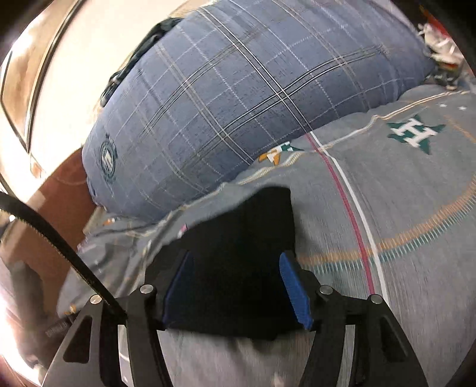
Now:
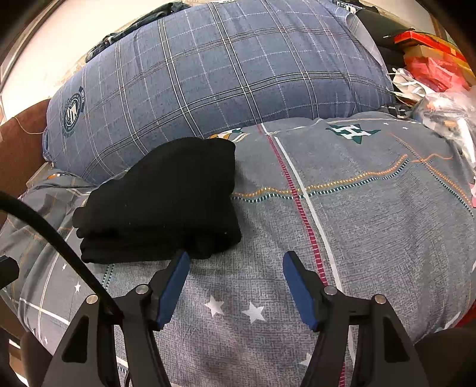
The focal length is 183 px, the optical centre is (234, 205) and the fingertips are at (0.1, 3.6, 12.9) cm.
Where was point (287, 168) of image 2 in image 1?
[354, 214]
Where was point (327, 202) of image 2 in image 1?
[400, 270]
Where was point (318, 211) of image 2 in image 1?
[389, 286]
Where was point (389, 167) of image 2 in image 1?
[465, 190]
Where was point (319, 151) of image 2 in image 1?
[387, 178]
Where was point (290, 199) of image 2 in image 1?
[360, 269]
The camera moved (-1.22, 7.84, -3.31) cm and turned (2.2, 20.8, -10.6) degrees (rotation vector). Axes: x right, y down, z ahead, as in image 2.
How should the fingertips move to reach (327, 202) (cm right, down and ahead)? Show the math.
Same point in image 1: (400, 270)
Lens distortion: too large to triangulate
Depth by eye ~ 16.5 cm
Right of the camera ~ 9.2 cm
Down from the camera ~ -0.3 cm
From the fingertips = (right, down, depth) - fingertips = (9.2, -0.3, 16.5) - (0.1, 3.6, 12.9) = (9.1, -3.9, 3.6) cm
Between the fingers? no
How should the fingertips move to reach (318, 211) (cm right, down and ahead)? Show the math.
Same point in image 1: (389, 286)
Lens distortion: too large to triangulate
Depth by eye ~ 16.0 cm
Right of the camera ~ 7.9 cm
Down from the camera ~ 0.6 cm
From the fingertips = (right, down, depth) - fingertips = (7.9, 0.6, 16.0) - (0.1, 3.6, 12.9) = (7.8, -3.0, 3.1) cm
Between the fingers? no
